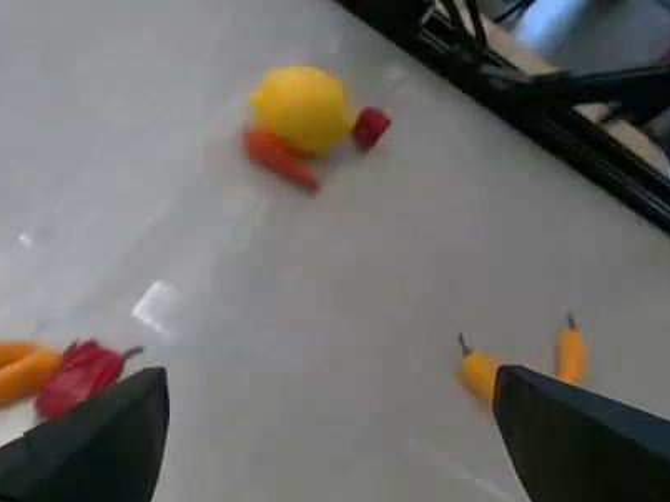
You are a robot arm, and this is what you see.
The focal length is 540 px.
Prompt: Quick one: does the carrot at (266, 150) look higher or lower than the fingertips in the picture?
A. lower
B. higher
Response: B.

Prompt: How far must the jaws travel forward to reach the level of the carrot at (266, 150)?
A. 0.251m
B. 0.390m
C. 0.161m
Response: A.

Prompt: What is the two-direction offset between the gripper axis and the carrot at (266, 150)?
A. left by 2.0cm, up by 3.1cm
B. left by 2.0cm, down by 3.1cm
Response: A.

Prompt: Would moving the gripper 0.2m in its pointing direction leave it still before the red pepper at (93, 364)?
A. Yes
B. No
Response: B.

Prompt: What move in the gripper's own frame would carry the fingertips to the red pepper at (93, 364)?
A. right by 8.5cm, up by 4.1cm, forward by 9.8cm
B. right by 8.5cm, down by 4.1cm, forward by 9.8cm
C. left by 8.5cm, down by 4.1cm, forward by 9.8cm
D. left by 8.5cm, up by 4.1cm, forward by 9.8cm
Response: C.

